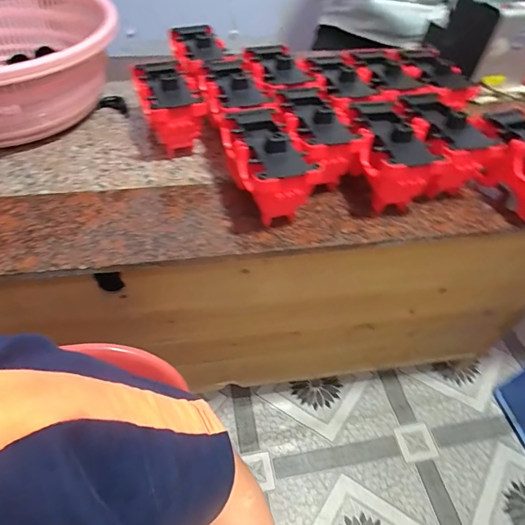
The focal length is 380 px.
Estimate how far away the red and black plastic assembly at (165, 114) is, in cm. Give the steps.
Edges: (148, 63), (191, 150)
Physical span: about 14.6 cm
Apparent span = sqrt((191 - 148)^2 + (150 - 63)^2) = 97 px
Distance from the camera = focal length * physical span / apparent span = 380 * 14.6 / 97 = 57.2 cm
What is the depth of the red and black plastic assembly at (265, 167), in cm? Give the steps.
Edges: (225, 115), (303, 203)
Physical span: about 14.9 cm
Apparent span = sqrt((303 - 225)^2 + (203 - 115)^2) = 118 px
Distance from the camera = focal length * physical span / apparent span = 380 * 14.9 / 118 = 48.0 cm
